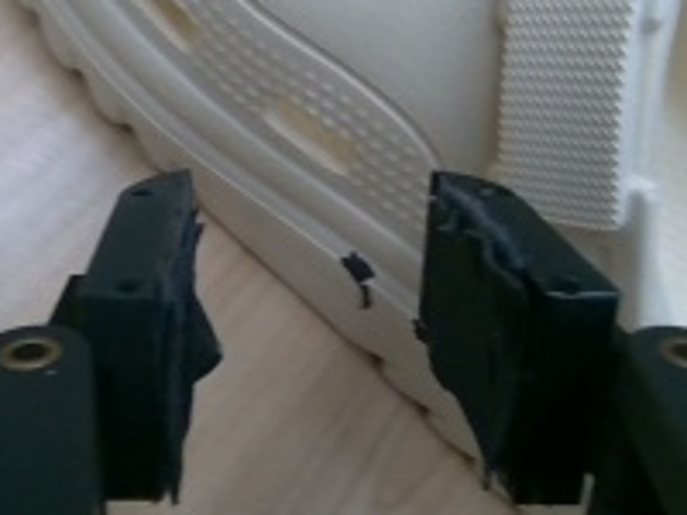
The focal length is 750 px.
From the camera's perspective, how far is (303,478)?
15.8 cm

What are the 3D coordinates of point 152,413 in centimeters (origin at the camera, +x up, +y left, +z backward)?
(-1.6, 2.0, -7.5)

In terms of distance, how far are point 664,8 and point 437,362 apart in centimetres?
4.9

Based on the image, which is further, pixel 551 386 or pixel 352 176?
pixel 352 176

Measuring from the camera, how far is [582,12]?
0.294 feet

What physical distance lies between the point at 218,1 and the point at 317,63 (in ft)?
0.065

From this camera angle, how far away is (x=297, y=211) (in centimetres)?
13.9

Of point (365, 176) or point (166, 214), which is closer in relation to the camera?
point (166, 214)

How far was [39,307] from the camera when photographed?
142 mm

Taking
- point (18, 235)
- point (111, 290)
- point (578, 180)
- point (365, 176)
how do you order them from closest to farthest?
point (111, 290) < point (578, 180) < point (365, 176) < point (18, 235)

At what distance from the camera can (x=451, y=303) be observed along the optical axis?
9.6 centimetres

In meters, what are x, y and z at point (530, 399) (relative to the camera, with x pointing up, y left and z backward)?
(-0.015, -0.019, -0.081)

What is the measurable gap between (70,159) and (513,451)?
0.110 metres

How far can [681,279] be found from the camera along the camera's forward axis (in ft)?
0.591

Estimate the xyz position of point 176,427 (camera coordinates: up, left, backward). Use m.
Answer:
(-0.018, 0.018, -0.080)

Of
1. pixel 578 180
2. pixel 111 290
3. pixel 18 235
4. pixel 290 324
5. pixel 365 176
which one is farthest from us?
pixel 290 324

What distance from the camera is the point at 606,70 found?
0.295 feet

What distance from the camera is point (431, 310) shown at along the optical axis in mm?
102

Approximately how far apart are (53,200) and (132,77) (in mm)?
31

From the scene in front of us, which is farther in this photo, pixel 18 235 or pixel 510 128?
pixel 18 235

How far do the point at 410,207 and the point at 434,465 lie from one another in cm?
7.7

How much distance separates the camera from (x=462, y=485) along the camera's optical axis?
0.174 metres

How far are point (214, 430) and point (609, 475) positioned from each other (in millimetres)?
91
